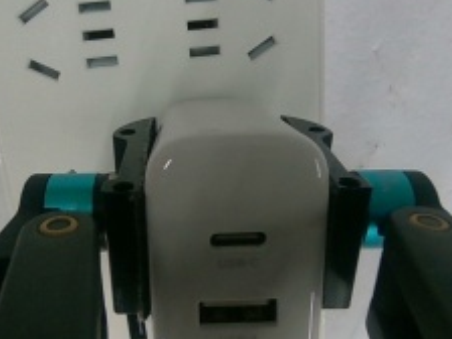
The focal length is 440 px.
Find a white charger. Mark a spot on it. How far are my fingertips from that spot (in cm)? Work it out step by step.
Where the fingertips would meet: at (217, 206), depth: about 11.2 cm
White charger: at (239, 172), depth: about 7.3 cm
Ahead = object depth - fingertip depth = 7.3 - 11.2 = -3.9 cm
Right of the fingertips: about 0.0 cm
Down from the fingertips: about -0.8 cm
Distance = sqrt(ahead^2 + right^2 + down^2) = sqrt((-3.9)^2 + 0.0^2 + (-0.8)^2) = 4.0 cm
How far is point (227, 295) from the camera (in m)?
0.080
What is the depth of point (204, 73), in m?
0.110
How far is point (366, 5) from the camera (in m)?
0.136
